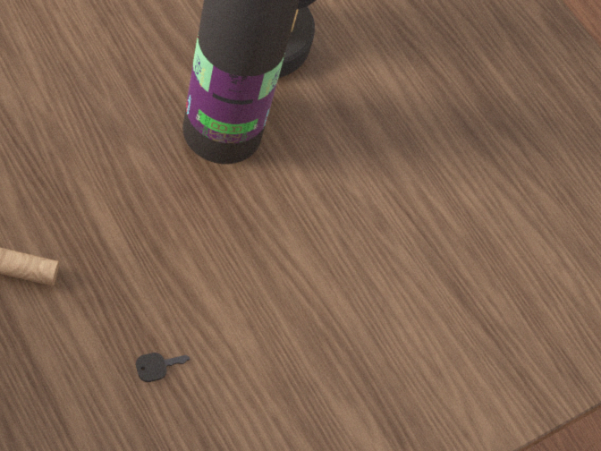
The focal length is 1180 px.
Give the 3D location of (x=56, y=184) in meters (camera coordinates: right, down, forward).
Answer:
(-0.254, -0.042, 1.225)

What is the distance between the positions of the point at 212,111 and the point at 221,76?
2.34 inches

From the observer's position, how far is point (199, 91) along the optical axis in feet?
3.92

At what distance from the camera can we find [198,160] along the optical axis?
1.27 metres

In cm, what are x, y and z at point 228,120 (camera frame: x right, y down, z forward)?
(-7.4, -10.7, 120.7)

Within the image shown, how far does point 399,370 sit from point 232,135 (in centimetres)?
29.6

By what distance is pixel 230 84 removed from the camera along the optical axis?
1.16m

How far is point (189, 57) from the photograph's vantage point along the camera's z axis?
134.1 cm

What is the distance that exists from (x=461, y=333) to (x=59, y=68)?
0.52 m

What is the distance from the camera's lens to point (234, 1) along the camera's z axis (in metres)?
1.07

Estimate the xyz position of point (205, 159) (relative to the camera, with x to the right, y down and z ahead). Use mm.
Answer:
(-103, -71, 1275)

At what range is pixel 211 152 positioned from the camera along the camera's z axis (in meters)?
1.26

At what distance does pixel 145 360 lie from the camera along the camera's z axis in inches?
44.90

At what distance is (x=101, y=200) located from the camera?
1225mm

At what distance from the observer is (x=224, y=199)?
1.25m

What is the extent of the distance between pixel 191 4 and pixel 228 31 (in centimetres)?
30.3

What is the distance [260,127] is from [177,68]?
0.481 ft
